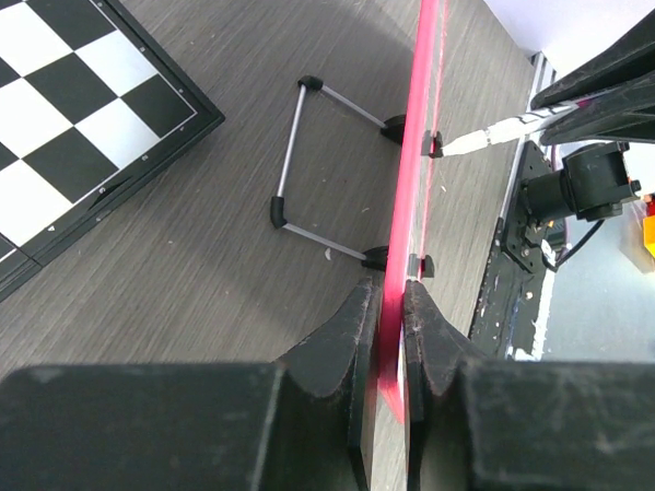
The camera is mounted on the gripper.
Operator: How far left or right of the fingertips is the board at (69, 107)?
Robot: left 19.8 centimeters
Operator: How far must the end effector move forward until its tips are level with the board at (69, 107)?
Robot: 16.1 centimeters
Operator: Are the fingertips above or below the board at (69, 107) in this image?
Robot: below
